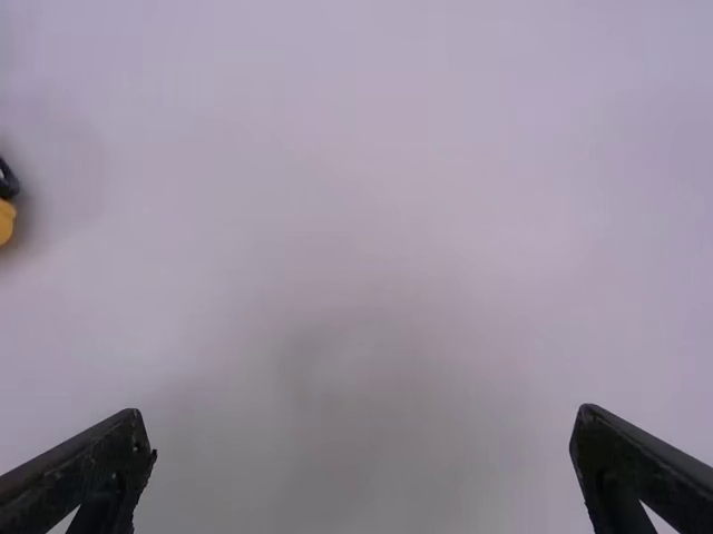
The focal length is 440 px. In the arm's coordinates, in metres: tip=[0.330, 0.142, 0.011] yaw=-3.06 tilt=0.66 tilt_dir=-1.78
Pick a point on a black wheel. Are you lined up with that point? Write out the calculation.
Black wheel: pixel (8, 183)
Going straight down, the gripper lands at: (328, 405)
Error right in the image ≈ -0.092 m
Error up in the image ≈ 0.065 m
Image right, in the arm's axes = (cos(yaw), sin(yaw)) = (cos(-3.06), sin(-3.06)) = (-0.997, -0.082)
Image up, in the arm's axes = (-sin(yaw), cos(yaw)) = (0.082, -0.997)
Move = error right × image right + error up × image up = -0.092 × (-0.997, -0.082) + 0.065 × (0.082, -0.997) = (0.097, -0.057) m
Goal = tip + move = (0.330, 0.142) + (0.097, -0.057) = (0.427, 0.085) m
Distance to move = √(0.097² + (-0.057)²) = 0.113 m
Lined up (within 0.02 m)? 0.113 ≥ 0.02, so no
